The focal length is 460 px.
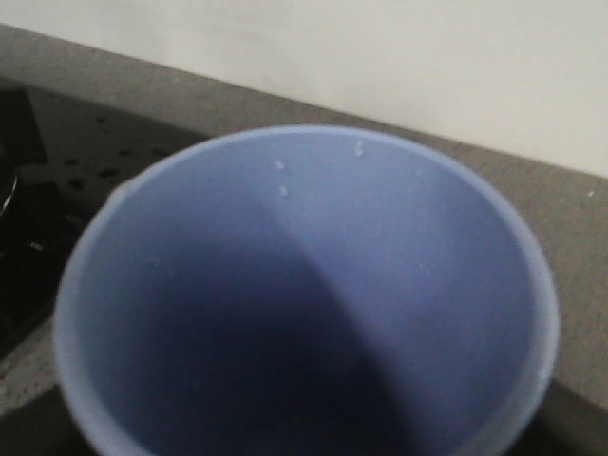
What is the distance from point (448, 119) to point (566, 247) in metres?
0.136

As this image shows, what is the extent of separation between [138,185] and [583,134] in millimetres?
348

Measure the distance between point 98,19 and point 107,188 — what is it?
24.2 centimetres

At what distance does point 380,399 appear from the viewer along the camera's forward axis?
0.100 m

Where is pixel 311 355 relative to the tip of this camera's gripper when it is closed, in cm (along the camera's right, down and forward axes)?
(0.0, 0.8, 1.6)

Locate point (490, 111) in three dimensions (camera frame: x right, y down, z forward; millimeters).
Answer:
(139, -81, 356)

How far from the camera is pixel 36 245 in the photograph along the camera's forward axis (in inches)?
9.40

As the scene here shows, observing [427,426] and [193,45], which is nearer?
[427,426]

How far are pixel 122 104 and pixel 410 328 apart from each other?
1.092 ft

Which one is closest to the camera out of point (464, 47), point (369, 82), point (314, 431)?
point (314, 431)

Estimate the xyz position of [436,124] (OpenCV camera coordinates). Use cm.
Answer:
(10.3, -7.5, 37.5)

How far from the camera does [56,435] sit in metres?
0.060

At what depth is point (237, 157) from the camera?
10.1 cm

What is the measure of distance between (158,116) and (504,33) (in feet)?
0.848

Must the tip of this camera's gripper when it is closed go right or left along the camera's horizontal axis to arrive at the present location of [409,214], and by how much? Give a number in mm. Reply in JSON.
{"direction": "right", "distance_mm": 22}

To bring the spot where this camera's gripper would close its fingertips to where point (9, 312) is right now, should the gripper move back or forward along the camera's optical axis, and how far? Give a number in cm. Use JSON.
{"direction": "forward", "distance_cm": 9.0}

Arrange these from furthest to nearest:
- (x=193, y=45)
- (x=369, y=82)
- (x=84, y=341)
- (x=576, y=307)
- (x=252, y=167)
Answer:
(x=193, y=45)
(x=369, y=82)
(x=576, y=307)
(x=252, y=167)
(x=84, y=341)

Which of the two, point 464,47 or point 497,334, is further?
point 464,47

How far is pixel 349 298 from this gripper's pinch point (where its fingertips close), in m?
0.016

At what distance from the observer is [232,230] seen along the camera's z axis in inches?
4.18

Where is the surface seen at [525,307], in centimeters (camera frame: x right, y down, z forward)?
(3.4, 1.4, 7.3)

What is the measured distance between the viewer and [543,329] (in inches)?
2.70

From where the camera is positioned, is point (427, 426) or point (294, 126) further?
point (294, 126)

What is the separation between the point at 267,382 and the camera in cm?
13.2

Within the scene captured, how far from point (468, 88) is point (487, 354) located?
12.34 inches

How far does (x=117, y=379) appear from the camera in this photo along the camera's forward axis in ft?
0.235

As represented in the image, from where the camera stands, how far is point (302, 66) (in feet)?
1.270
